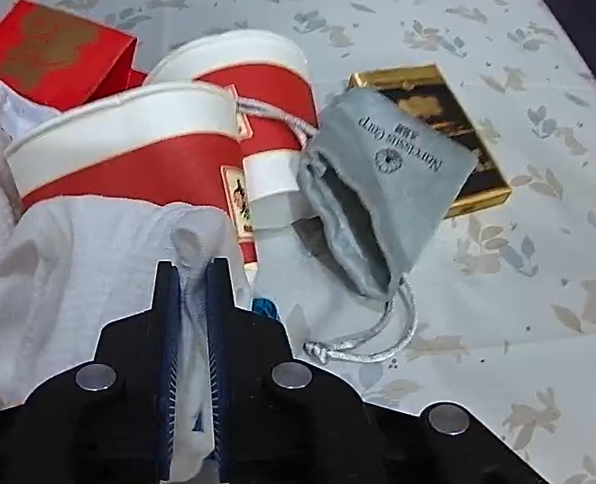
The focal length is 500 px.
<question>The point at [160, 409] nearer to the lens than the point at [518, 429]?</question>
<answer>Yes.</answer>
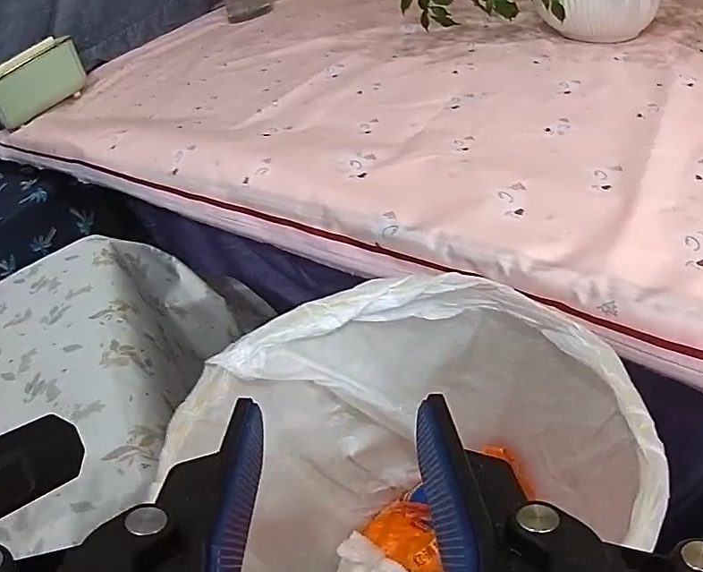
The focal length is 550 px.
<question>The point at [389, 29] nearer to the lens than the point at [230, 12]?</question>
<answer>Yes.</answer>
